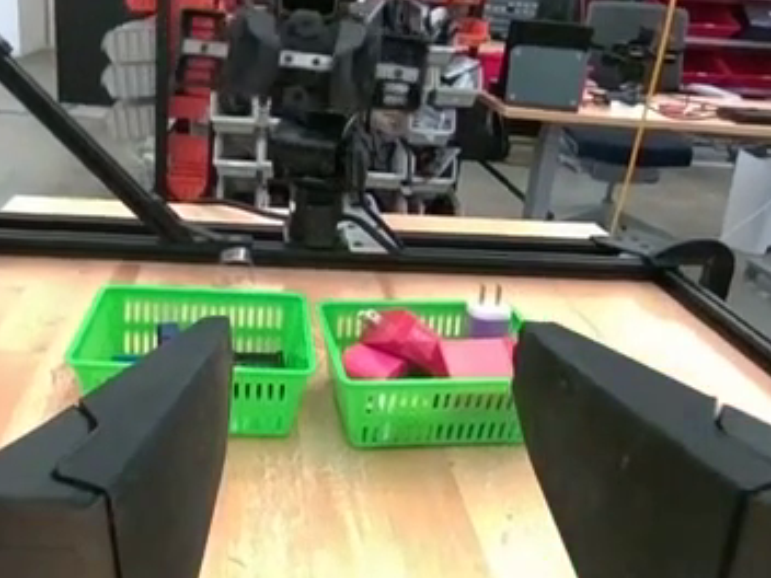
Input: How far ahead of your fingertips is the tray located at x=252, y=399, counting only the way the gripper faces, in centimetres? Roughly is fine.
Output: about 28 centimetres
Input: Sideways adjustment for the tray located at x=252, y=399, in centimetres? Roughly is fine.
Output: left 4 centimetres
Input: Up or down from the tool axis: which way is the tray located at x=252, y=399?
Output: down
